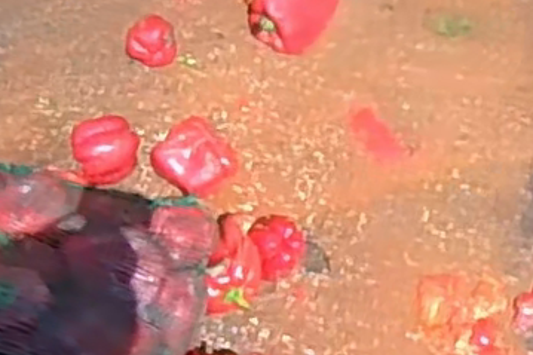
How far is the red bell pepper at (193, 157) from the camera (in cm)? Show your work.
Edge pixels: (170, 128), (227, 183)
Actual size ≈ 11.2 cm
Size in the image = sqrt((227 - 170)^2 + (183 - 128)^2) = 79 px
Focal length ≈ 920 px
Depth = focal length * actual size / size in the image = 920 * 11.2 / 79 = 130.4 cm
